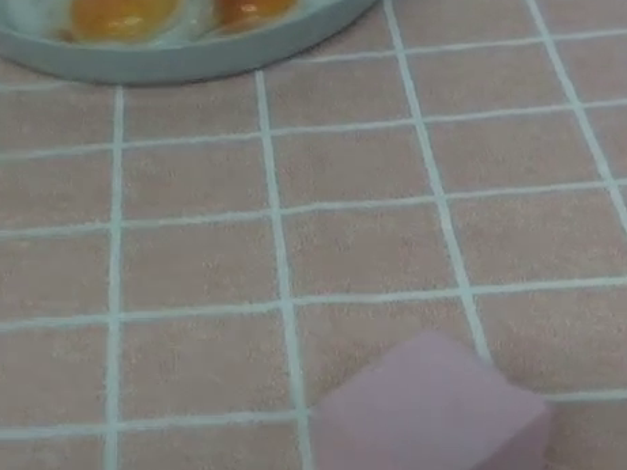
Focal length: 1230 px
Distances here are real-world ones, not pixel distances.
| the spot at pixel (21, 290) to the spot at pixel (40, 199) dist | 0.042 m. |
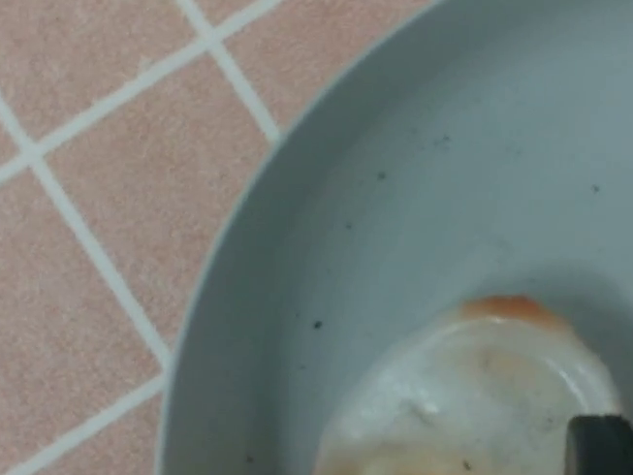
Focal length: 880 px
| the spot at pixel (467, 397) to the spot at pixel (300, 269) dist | 0.038 m. |
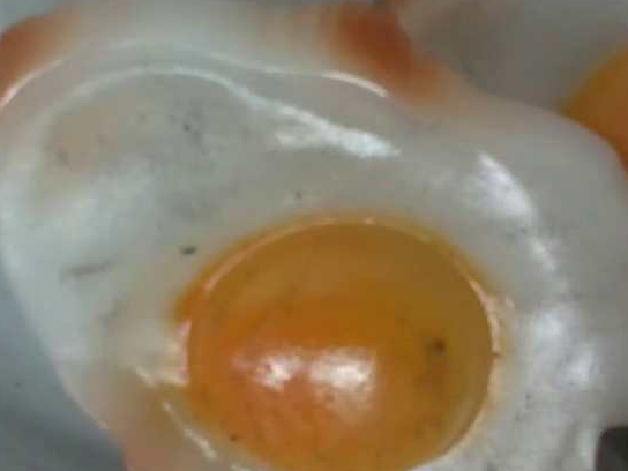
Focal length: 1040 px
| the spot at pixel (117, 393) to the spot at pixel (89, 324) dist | 0.009 m. |
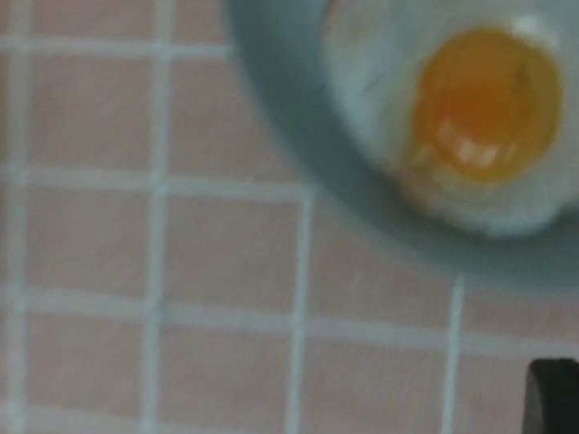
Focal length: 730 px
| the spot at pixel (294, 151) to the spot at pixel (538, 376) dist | 0.119 m. |
